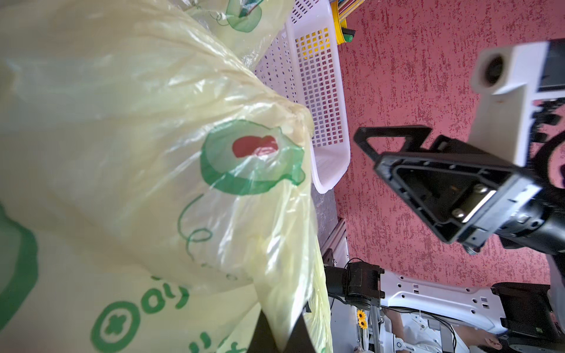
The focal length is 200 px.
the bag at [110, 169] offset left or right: left: 5 centimetres
